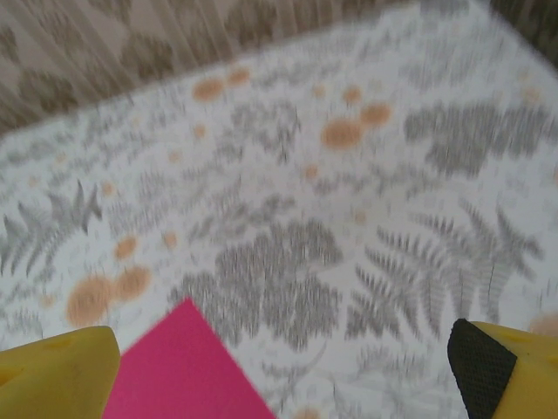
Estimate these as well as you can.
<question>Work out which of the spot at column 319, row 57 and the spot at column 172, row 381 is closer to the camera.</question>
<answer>That would be the spot at column 172, row 381.</answer>
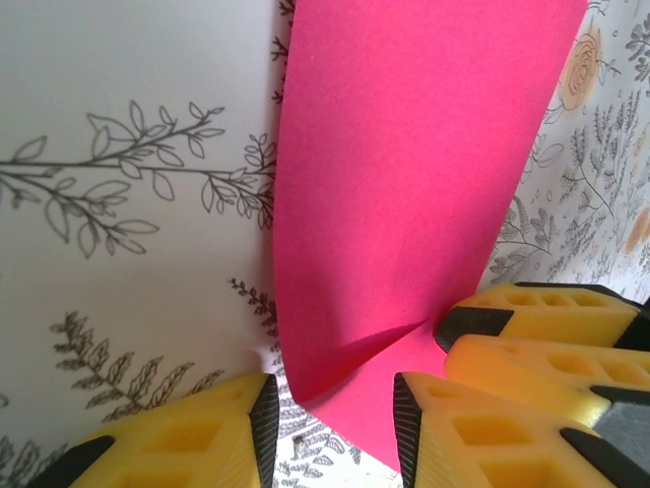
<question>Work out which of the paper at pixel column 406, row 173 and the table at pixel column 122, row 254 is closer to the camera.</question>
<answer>That would be the table.</answer>
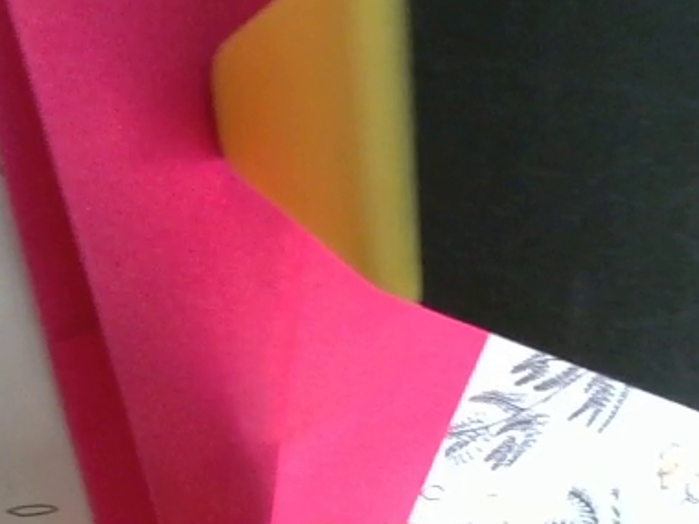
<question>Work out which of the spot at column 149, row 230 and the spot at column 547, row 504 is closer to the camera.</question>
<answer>That would be the spot at column 149, row 230.</answer>
